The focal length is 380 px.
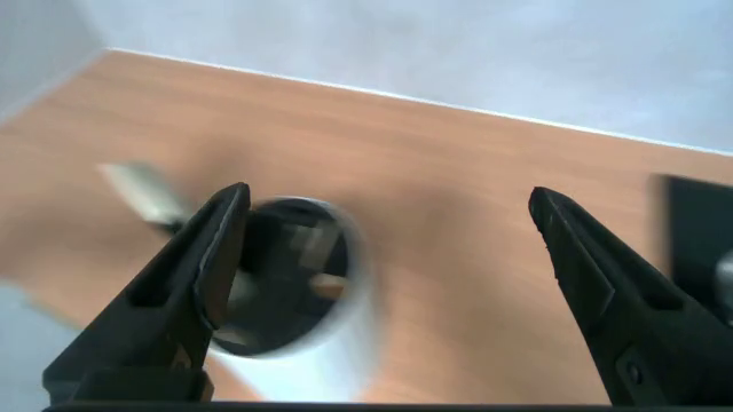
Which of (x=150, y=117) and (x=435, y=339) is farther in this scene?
(x=150, y=117)

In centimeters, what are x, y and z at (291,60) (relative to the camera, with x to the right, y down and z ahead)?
(-14.9, -29.0, 76.0)

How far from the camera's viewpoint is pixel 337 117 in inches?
29.38

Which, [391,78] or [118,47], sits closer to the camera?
[391,78]

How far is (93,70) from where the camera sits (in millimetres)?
955

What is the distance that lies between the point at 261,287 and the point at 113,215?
19.79 inches

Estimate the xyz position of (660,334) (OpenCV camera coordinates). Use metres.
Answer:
(0.057, 0.025, 0.073)

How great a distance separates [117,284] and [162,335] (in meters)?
0.587

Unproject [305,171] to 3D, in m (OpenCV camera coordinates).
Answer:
(-0.105, -0.057, 0.660)

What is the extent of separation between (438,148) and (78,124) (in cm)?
82.6

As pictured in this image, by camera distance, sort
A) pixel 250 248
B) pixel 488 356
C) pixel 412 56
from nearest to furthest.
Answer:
1. pixel 250 248
2. pixel 488 356
3. pixel 412 56

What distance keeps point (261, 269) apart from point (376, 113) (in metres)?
0.493

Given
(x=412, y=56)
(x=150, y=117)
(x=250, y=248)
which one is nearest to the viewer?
(x=250, y=248)

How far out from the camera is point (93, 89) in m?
0.953

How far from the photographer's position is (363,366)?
1.241 feet

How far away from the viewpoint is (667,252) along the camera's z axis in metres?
0.477

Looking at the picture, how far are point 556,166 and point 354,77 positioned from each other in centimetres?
39.4

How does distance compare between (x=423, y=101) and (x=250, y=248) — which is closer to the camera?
(x=250, y=248)

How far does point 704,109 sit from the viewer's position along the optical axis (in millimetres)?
513

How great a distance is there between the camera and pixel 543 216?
121 mm

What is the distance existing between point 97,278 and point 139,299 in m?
0.606

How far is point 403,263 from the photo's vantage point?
514mm

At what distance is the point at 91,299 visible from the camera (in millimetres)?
540
